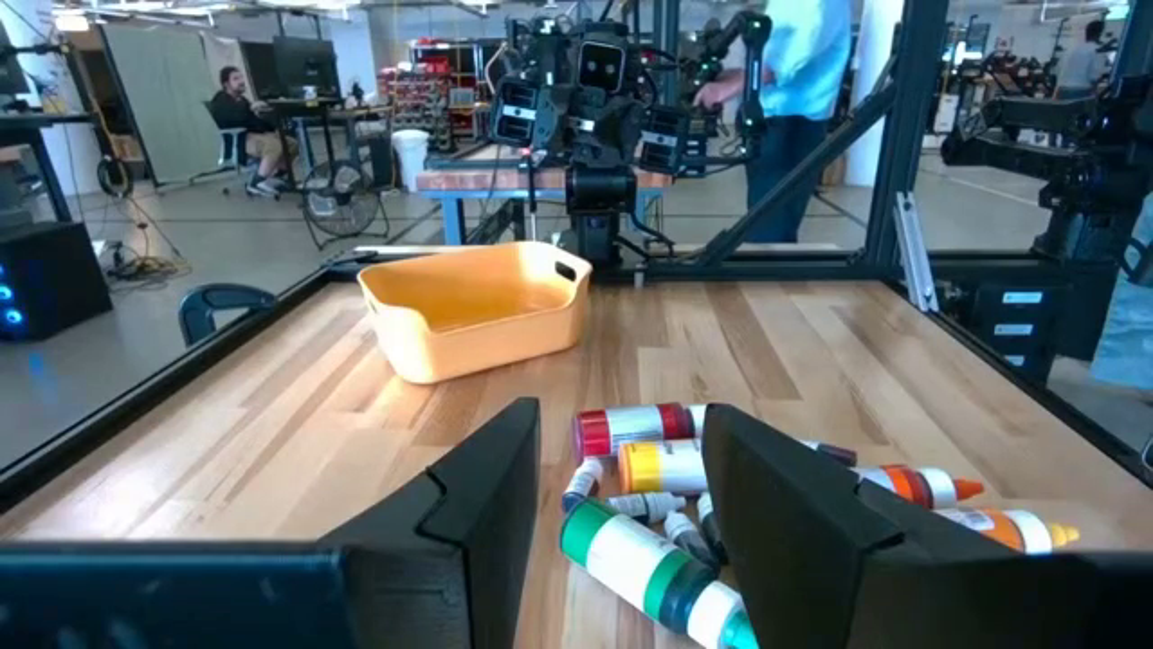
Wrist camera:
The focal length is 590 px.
the orange bin width across:
19 cm
closer one (the orange-yellow bottle at (x=1015, y=529), the orange bin):
the orange-yellow bottle
more distant of the yellow cap at (x=1063, y=532) / the white label at (x=1006, y=330):
the white label
